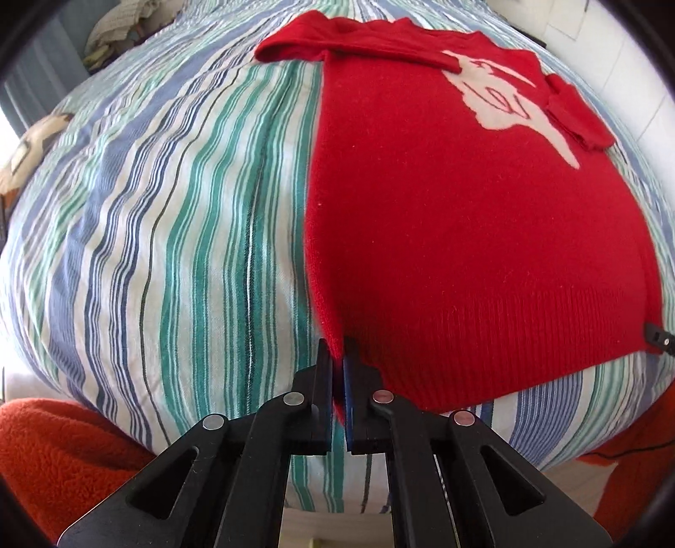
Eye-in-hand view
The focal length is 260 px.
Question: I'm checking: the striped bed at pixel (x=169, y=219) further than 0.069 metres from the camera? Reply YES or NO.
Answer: YES.

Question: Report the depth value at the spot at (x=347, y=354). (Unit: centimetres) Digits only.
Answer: 9.2

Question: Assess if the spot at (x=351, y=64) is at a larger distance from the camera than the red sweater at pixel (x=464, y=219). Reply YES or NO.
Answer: YES.

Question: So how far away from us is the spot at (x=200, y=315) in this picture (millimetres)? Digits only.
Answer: 107

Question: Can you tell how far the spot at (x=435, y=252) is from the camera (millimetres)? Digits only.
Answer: 104

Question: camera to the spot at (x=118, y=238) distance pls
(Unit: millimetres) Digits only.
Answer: 123

